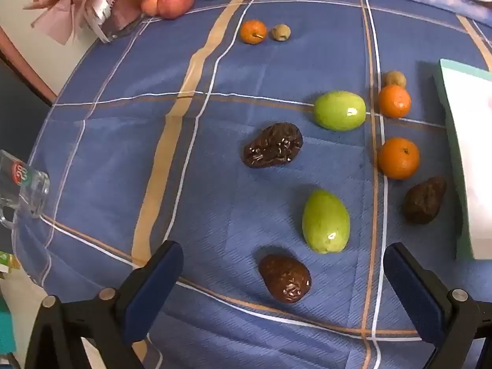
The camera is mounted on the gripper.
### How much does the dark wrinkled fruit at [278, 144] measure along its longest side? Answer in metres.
It's 0.054 metres long.

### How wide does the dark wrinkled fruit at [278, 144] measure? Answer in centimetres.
Roughly 3.5 centimetres.

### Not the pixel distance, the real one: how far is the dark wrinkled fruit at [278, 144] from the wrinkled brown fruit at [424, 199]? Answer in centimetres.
~13.5 centimetres

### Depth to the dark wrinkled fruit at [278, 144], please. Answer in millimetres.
About 207 millimetres.

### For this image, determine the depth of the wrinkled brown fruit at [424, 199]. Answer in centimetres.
Close to 17.5 centimetres.

